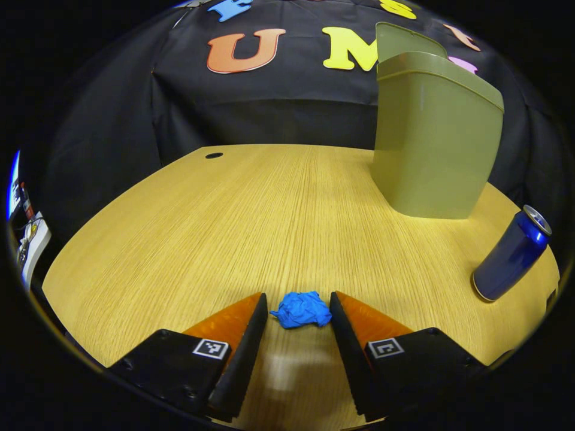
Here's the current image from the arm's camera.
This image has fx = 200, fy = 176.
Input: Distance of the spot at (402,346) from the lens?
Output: 56 millimeters.
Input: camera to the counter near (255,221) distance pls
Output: 241 millimeters.
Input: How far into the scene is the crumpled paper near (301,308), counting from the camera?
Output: 129 millimeters.
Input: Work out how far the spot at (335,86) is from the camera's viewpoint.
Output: 494 millimeters.
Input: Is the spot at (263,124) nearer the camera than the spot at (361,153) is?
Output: No.
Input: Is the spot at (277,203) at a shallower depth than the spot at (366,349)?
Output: No.
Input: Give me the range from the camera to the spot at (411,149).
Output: 192 millimeters.
